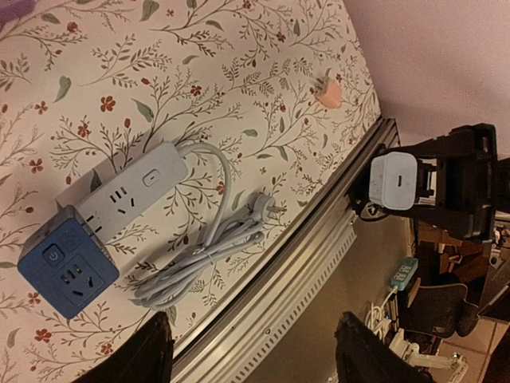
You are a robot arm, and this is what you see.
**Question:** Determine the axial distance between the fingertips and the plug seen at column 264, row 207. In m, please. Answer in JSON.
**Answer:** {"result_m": 0.246}

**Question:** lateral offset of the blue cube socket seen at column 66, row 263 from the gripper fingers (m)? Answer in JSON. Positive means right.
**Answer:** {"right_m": -0.130}

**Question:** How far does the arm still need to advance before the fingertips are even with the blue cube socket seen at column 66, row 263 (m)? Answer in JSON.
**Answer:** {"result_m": 0.054}

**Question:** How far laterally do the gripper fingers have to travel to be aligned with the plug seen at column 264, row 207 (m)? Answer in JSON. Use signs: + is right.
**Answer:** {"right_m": 0.014}

